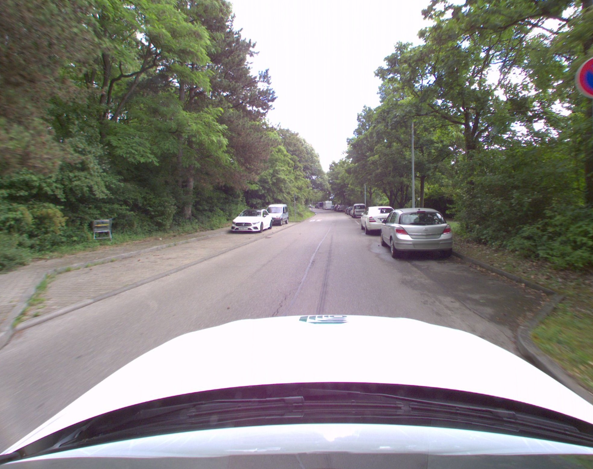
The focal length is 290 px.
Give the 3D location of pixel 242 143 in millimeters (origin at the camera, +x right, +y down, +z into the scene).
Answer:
(-3058, -5194, 16791)

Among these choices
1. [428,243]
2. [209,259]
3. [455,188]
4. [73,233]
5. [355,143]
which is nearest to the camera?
[428,243]

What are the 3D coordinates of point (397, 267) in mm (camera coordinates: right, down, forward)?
(2730, 871, 7800)

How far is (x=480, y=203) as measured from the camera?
8.34m

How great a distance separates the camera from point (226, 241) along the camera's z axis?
535 inches

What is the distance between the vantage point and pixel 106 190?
36.4 ft

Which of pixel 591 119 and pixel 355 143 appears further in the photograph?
pixel 355 143

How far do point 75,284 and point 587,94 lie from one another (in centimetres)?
851

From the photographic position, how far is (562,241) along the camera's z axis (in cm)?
564

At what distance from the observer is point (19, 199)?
9.40 m

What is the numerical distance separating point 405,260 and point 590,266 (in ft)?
12.4

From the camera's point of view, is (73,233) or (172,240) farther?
(172,240)

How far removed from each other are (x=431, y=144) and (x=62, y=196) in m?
17.9

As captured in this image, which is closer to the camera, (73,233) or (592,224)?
(592,224)

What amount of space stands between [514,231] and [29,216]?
13.0 m

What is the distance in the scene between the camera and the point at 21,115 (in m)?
5.95

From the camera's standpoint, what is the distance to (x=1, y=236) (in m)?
8.05

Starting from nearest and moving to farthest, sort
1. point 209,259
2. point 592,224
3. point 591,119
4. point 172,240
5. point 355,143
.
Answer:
point 591,119 → point 592,224 → point 209,259 → point 172,240 → point 355,143

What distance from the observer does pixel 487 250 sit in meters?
7.56

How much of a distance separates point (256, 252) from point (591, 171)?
9.01 m

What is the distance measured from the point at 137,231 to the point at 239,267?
28.6ft

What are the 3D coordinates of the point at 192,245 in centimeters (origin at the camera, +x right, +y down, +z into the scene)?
(-407, 39, 1206)

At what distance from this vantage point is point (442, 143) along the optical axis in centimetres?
1697
